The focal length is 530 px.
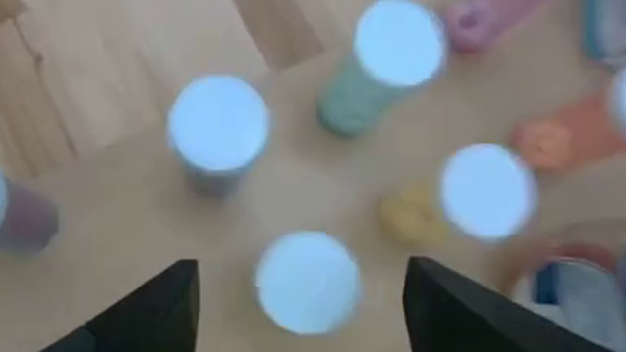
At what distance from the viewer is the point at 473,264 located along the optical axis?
0.21 metres

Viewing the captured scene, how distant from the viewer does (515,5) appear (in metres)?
0.19

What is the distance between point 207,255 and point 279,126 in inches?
2.17

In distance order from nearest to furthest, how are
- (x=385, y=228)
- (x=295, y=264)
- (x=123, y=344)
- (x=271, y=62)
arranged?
1. (x=123, y=344)
2. (x=295, y=264)
3. (x=385, y=228)
4. (x=271, y=62)

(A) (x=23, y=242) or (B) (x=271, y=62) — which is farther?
(B) (x=271, y=62)

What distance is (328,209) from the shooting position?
200mm

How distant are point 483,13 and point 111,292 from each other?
17.0 cm

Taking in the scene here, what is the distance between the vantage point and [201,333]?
0.603ft

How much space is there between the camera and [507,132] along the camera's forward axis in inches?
8.63

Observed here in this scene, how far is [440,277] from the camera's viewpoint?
3.81 inches

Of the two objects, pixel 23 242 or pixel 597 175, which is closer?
pixel 23 242

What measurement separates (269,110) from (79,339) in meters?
0.14

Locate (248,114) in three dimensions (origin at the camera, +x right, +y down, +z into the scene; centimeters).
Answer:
(-1.7, -1.6, 13.8)

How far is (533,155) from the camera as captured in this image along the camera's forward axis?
21.6 cm

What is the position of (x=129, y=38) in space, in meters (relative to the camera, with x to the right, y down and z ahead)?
(-0.086, -0.064, 0.242)

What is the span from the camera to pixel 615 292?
0.15m

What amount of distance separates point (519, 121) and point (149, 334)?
188mm
